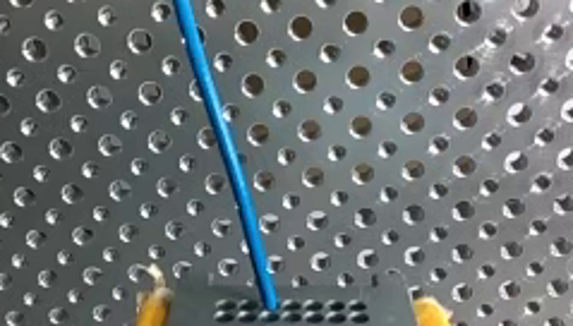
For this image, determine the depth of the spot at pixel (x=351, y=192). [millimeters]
294
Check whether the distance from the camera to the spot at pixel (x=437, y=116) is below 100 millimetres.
no
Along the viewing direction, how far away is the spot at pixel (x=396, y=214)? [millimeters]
297
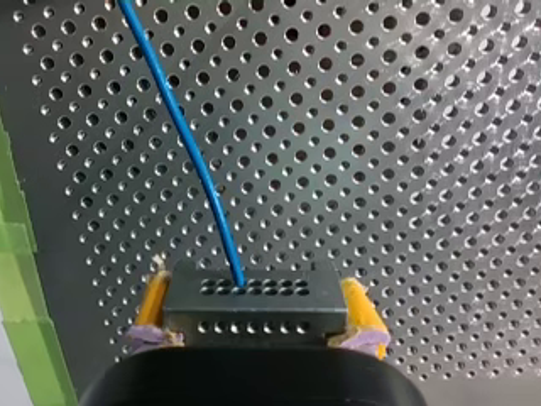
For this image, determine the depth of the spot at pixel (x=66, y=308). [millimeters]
415
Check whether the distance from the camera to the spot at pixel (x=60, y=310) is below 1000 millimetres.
yes
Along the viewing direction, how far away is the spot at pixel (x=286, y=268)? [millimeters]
397
